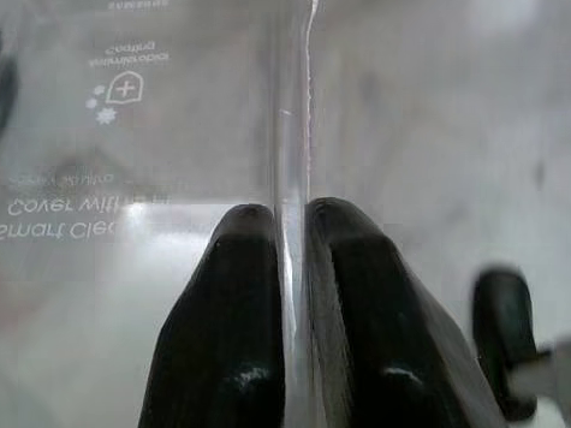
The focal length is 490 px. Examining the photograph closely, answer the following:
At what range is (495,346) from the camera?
23.92 inches

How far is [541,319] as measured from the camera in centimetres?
67.6

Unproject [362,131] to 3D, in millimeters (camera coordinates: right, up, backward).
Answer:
(109, 119, -708)

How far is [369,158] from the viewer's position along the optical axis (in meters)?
0.702

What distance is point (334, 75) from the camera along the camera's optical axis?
727mm

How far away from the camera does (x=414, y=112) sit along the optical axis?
28.29 inches

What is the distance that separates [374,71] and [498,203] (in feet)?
0.848

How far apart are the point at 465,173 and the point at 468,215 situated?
5.9cm

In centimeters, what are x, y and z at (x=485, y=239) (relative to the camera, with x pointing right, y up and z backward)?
(27.0, -3.5, -69.0)

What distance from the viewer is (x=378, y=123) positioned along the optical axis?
0.711 m

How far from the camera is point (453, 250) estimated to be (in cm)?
68.8

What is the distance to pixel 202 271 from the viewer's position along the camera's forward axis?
0.073m

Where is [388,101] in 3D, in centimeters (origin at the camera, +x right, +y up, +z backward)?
(15.0, 16.5, -72.1)

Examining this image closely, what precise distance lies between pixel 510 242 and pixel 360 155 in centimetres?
23.4

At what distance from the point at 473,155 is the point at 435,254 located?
0.498 feet

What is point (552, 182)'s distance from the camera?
0.701 m
